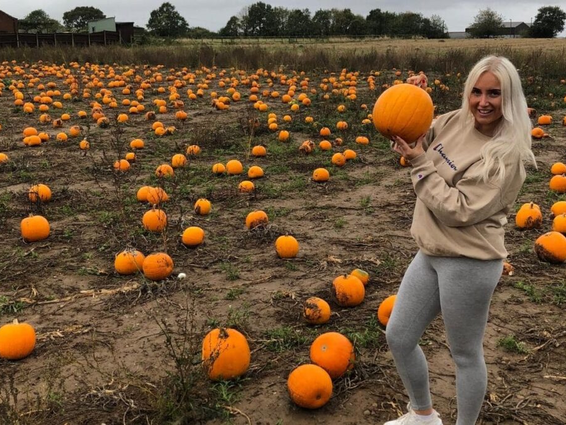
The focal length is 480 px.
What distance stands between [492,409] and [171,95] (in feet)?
41.0

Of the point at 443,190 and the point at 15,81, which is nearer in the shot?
the point at 443,190

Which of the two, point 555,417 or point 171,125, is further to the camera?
point 171,125

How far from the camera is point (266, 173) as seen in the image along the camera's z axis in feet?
25.4

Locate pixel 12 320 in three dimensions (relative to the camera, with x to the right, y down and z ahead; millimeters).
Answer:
(-2185, 869, 3935)

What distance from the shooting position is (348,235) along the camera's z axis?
5.54 m

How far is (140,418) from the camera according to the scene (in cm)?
281

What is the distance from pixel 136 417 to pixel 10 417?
2.10ft

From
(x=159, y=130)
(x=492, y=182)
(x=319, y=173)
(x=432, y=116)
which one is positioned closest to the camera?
(x=492, y=182)

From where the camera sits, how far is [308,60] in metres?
19.7

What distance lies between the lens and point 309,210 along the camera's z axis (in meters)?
6.31

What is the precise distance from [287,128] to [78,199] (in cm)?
513

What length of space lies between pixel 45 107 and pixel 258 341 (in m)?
10.8

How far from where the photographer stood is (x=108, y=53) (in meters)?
22.9

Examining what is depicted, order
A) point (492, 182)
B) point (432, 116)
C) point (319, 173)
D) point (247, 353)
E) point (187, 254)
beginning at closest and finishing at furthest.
point (492, 182) → point (432, 116) → point (247, 353) → point (187, 254) → point (319, 173)

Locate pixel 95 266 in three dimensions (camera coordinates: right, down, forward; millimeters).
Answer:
(-1871, 533, 4833)

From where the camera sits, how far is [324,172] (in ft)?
24.0

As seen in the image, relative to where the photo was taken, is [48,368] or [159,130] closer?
[48,368]

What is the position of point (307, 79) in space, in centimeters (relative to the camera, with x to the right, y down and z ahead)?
(88, -467, 1690)

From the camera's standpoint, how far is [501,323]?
3808 mm

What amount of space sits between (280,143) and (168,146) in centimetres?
215

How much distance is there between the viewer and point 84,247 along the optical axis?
17.3ft

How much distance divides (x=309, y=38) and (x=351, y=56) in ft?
126
